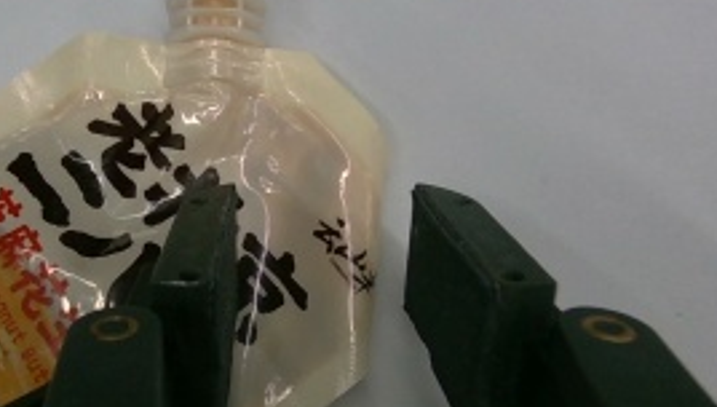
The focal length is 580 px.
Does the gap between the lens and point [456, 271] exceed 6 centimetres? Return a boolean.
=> True
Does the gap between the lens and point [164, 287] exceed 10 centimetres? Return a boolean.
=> False
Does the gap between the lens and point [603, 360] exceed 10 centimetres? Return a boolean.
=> False
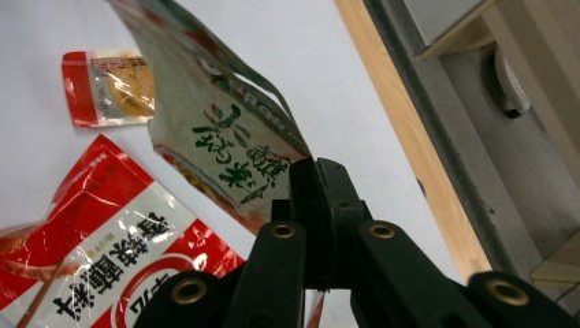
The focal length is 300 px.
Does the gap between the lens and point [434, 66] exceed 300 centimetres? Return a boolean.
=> False
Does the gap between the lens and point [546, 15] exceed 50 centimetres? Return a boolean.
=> True
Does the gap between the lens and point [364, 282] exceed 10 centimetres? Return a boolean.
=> False
